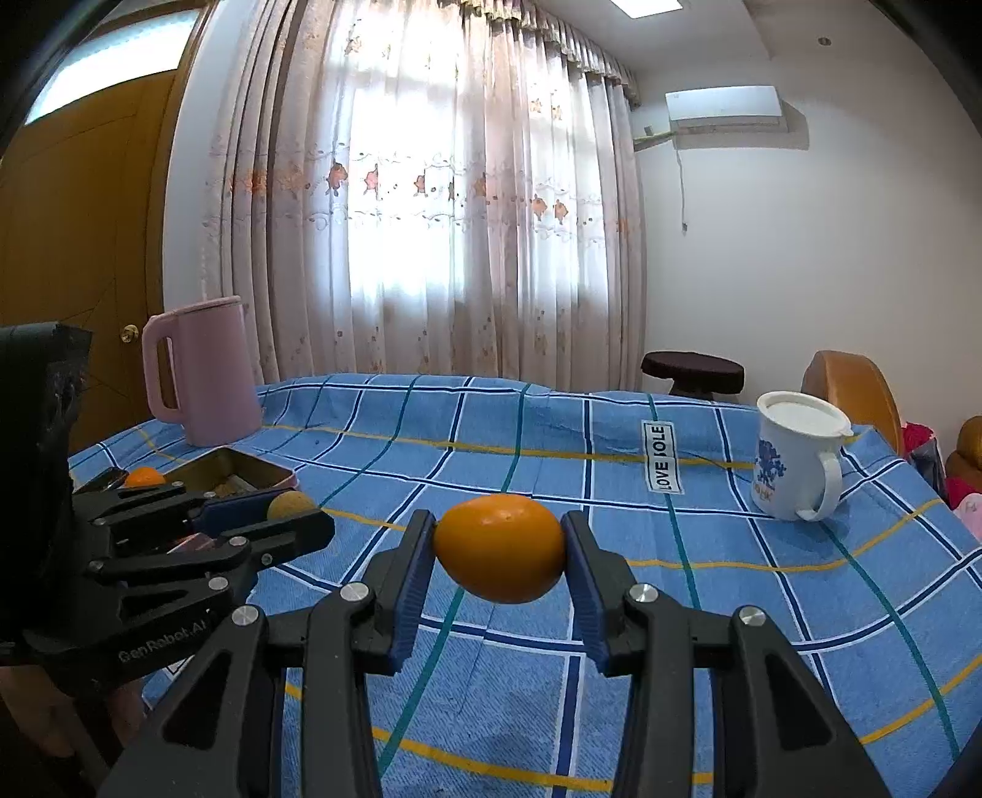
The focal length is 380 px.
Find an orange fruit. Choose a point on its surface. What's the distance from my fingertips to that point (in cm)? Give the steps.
Where the fingertips would meet: pixel (498, 526), depth: about 12.9 cm
Orange fruit: pixel (502, 547), depth: about 10.0 cm
Forward = object depth - fingertip depth = 10.0 - 12.9 = -2.9 cm
Right of the fingertips: about 0.1 cm
Down from the fingertips: about -0.2 cm
Distance = sqrt(forward^2 + right^2 + down^2) = sqrt((-2.9)^2 + 0.1^2 + (-0.2)^2) = 2.9 cm
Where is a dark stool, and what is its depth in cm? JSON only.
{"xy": [700, 375], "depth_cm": 174.2}
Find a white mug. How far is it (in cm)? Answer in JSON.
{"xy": [803, 430], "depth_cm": 23.2}
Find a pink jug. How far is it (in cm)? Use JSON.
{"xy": [216, 408], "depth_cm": 44.4}
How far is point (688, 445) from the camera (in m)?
0.36
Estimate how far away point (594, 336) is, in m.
2.07
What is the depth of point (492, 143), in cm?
126.2
